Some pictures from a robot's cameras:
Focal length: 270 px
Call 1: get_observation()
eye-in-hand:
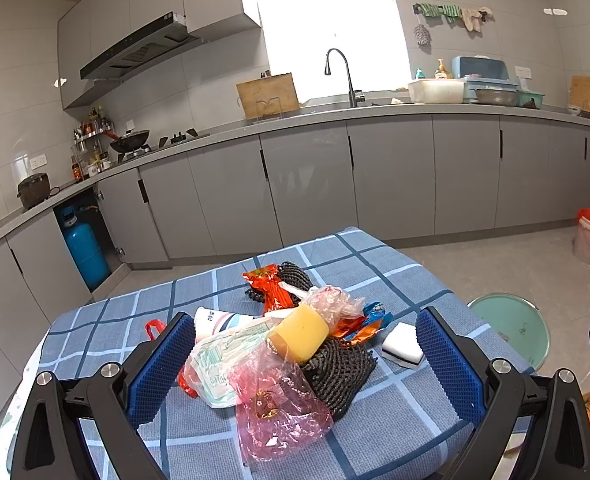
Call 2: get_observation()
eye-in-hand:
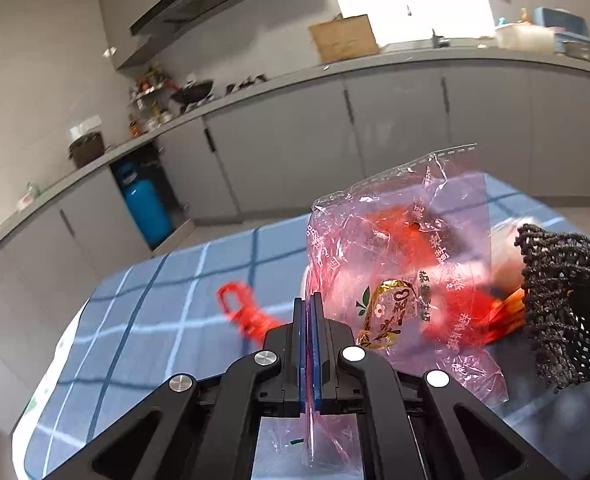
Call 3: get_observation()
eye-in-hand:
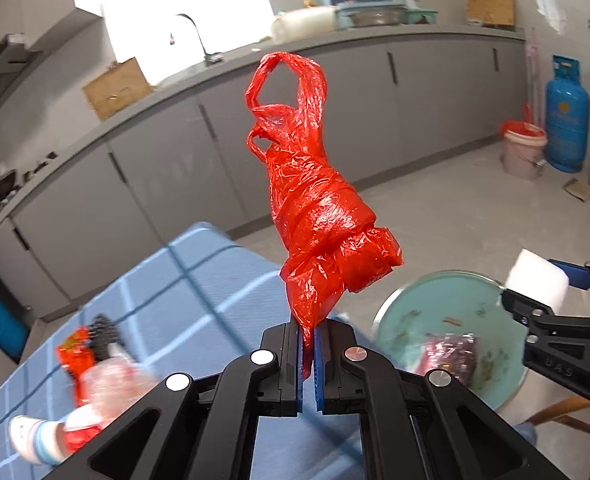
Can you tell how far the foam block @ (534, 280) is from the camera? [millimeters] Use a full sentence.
The distance between the lens and the foam block @ (534, 280) is 148 mm.

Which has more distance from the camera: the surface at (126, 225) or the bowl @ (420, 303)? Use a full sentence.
Of the bowl @ (420, 303) and the surface at (126, 225), the one sitting further away is the surface at (126, 225).

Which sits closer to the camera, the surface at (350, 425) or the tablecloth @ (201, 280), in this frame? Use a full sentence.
Measured from the camera, the closer of the surface at (350, 425) and the tablecloth @ (201, 280) is the surface at (350, 425).

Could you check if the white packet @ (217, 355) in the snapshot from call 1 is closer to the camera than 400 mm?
Yes

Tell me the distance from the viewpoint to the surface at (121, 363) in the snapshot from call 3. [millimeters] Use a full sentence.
Measured from the camera, the surface at (121, 363) in the snapshot from call 3 is 169 mm away.

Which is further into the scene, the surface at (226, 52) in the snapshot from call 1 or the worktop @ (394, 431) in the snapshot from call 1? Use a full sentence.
As for the surface at (226, 52) in the snapshot from call 1 and the worktop @ (394, 431) in the snapshot from call 1, the farther away is the surface at (226, 52) in the snapshot from call 1.

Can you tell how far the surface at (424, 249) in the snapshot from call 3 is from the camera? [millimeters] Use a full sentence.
The range from the camera to the surface at (424, 249) in the snapshot from call 3 is 927 mm.

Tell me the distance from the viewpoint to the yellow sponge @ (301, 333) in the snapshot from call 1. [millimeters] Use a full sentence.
From where the picture was taken, the yellow sponge @ (301, 333) in the snapshot from call 1 is about 302 mm away.

